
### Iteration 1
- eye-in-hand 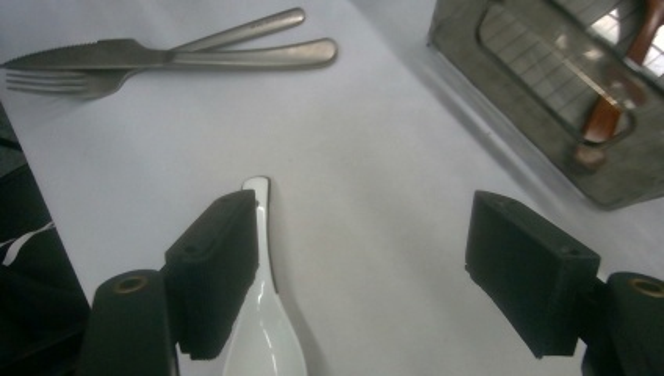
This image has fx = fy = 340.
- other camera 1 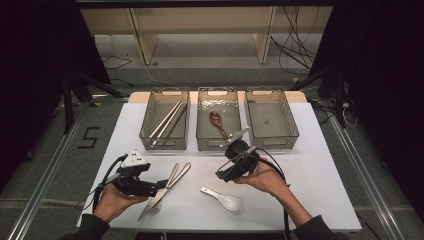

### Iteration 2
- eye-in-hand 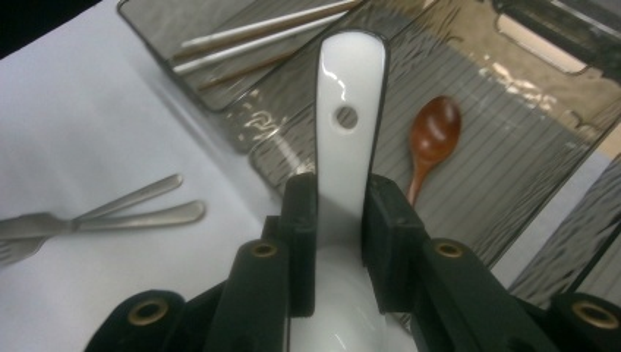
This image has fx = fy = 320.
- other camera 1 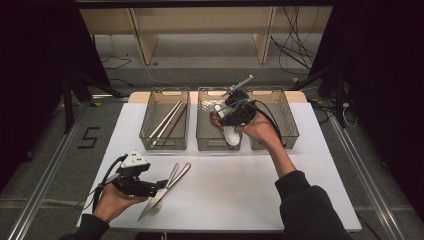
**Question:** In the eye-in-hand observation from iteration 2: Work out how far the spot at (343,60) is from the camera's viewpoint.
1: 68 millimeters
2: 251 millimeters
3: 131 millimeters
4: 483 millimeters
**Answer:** 1

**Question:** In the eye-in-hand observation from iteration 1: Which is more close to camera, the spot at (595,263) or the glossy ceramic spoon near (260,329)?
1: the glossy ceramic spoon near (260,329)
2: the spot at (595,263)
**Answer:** 2

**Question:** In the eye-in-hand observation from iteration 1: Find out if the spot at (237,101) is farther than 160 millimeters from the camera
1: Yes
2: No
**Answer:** 1

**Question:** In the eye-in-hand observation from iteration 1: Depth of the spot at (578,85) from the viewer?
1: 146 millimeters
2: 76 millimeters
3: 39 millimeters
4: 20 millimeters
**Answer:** 1

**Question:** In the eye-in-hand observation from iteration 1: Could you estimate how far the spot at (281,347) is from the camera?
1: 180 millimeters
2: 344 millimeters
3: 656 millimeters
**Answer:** 1

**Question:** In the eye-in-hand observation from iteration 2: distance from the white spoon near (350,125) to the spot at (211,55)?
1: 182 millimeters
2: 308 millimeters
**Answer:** 2

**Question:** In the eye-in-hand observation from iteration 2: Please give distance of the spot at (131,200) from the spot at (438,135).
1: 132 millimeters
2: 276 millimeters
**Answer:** 2

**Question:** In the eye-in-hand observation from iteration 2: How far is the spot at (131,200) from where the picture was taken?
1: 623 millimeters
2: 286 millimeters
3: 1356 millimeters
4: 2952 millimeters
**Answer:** 2

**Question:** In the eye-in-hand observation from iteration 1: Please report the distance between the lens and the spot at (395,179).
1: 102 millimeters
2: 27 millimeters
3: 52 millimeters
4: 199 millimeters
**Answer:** 4

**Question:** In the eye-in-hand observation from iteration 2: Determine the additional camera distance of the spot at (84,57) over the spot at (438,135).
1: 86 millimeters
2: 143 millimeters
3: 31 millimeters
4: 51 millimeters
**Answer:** 1

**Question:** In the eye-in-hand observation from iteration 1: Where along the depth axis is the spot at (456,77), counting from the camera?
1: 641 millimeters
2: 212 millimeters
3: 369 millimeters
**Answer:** 2

